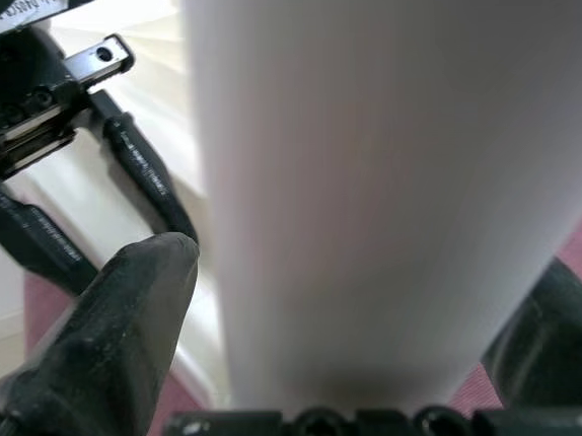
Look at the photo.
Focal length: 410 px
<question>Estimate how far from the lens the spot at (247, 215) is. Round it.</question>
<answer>7 cm</answer>
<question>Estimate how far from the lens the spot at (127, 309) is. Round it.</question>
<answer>7 cm</answer>
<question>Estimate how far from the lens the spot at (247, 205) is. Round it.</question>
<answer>7 cm</answer>
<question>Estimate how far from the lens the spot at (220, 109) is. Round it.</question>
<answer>7 cm</answer>
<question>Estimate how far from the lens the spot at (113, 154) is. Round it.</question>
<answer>15 cm</answer>
